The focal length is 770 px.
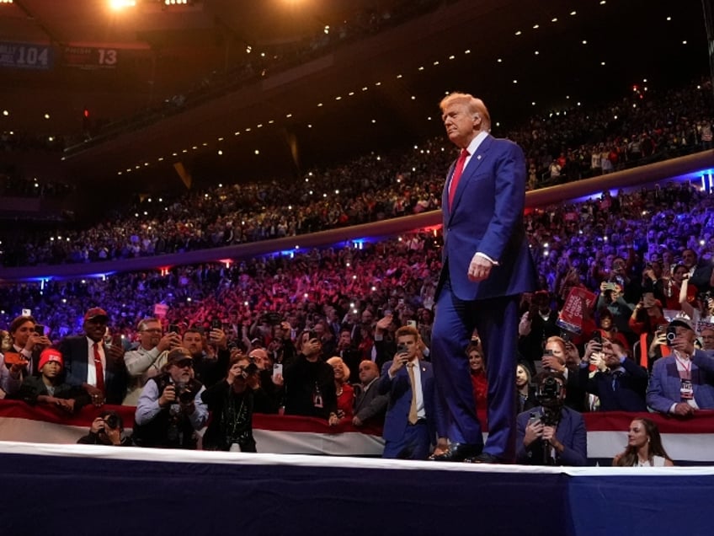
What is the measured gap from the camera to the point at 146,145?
25.8m

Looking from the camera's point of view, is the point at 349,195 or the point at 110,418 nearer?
the point at 110,418

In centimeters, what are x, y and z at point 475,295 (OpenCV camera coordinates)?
(42, 10, 275)

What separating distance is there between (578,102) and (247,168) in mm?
11716

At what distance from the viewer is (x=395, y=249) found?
53.5 ft

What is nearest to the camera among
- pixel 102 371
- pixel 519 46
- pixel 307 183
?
pixel 102 371

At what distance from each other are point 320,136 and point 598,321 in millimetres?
18842

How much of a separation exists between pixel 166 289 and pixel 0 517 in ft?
66.1

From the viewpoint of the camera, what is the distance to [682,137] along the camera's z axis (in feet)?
46.1

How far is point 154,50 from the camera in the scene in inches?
1075

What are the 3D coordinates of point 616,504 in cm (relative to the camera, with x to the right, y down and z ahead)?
(62, 56, 183)

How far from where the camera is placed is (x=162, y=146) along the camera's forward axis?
2588cm

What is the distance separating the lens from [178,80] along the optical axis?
93.5ft

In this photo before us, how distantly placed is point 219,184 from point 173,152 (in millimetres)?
2104

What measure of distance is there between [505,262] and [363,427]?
250cm

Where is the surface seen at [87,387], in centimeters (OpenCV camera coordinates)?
(-161, 71, 458)

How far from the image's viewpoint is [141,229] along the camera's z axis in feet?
81.2

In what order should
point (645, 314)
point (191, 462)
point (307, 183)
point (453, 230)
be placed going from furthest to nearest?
point (307, 183) → point (645, 314) → point (453, 230) → point (191, 462)

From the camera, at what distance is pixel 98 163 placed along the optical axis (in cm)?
2730

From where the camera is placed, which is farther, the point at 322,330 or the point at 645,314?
the point at 322,330

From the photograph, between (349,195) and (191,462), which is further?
(349,195)

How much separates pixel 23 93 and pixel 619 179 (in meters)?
22.5

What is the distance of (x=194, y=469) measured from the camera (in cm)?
171
